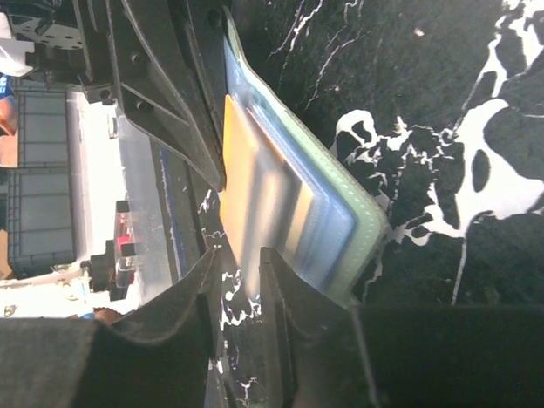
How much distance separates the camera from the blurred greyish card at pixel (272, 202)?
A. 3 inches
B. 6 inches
B
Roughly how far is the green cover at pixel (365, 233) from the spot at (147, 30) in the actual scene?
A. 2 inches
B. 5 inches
B
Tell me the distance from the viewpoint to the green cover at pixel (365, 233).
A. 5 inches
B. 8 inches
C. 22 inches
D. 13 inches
A
